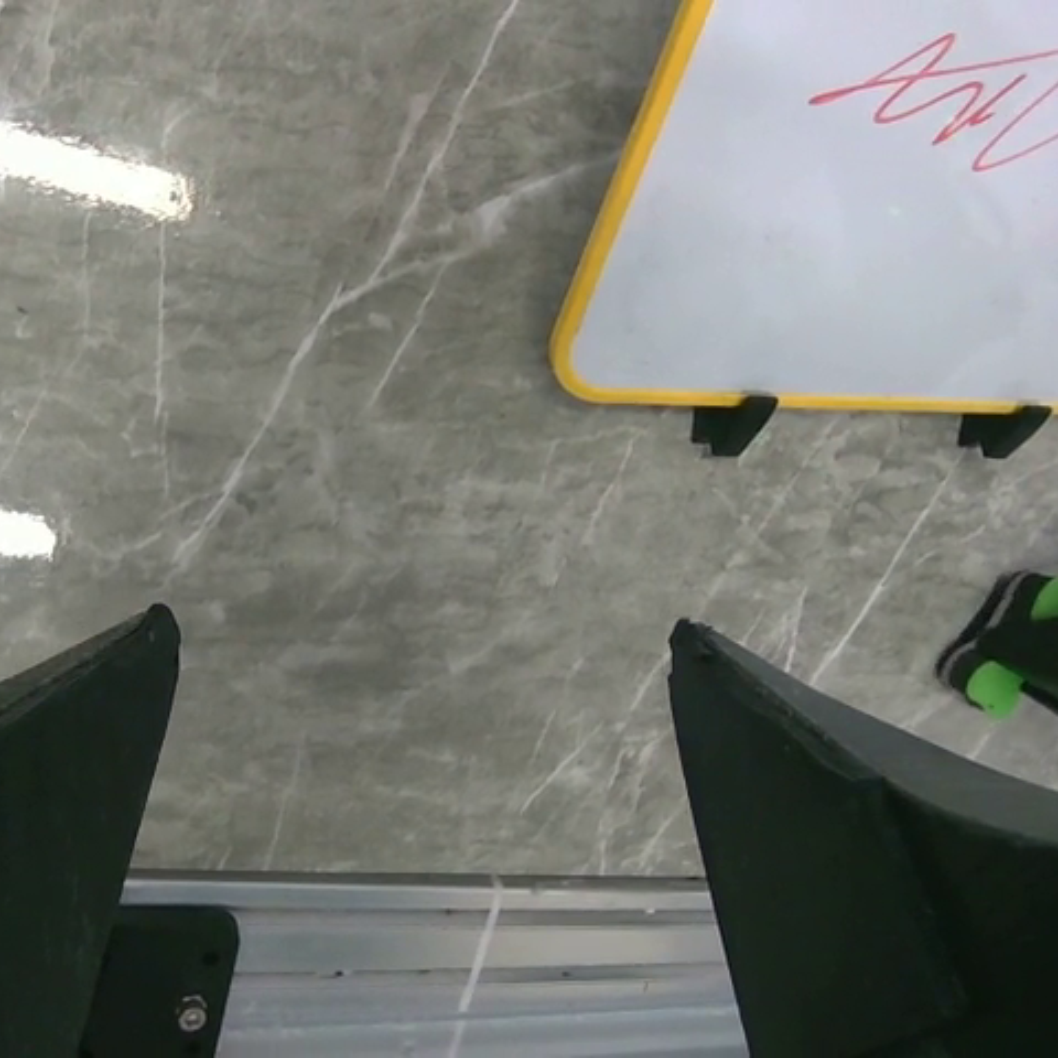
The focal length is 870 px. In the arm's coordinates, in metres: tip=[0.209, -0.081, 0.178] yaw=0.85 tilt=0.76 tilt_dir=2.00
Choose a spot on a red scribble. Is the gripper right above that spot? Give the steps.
Red scribble: at (984, 98)
Going straight down, the gripper lands at: (269, 492)
Offset right in the picture ≈ 0.196 m
Offset up in the picture ≈ 0.123 m
Picture right, in the arm's axes = (cos(yaw), sin(yaw)) = (cos(0.85), sin(0.85)) = (0.660, 0.751)
Picture up, in the arm's axes = (-sin(yaw), cos(yaw)) = (-0.751, 0.660)
Move = offset right × picture right + offset up × picture up = 0.196 × (0.660, 0.751) + 0.123 × (-0.751, 0.660) = (0.037, 0.228) m
Target = tip + move = (0.209, -0.081) + (0.037, 0.228) = (0.246, 0.147) m
Length of the move = √(0.037² + 0.228²) = 0.231 m
Lined up (within 0.02 m)? 0.231 ≥ 0.02, so no
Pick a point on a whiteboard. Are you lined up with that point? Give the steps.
Whiteboard: at (887, 208)
Going straight down, the gripper lands at: (269, 492)
Offset right in the picture ≈ 0.187 m
Offset up in the picture ≈ 0.095 m
Picture right, in the arm's axes = (cos(yaw), sin(yaw)) = (cos(0.85), sin(0.85)) = (0.660, 0.751)
Picture up, in the arm's axes = (-sin(yaw), cos(yaw)) = (-0.751, 0.660)
Move = offset right × picture right + offset up × picture up = 0.187 × (0.660, 0.751) + 0.095 × (-0.751, 0.660) = (0.052, 0.203) m
Target = tip + move = (0.209, -0.081) + (0.052, 0.203) = (0.261, 0.122) m
Length of the move = √(0.052² + 0.203²) = 0.210 m
Lined up (within 0.02 m)? 0.210 ≥ 0.02, so no
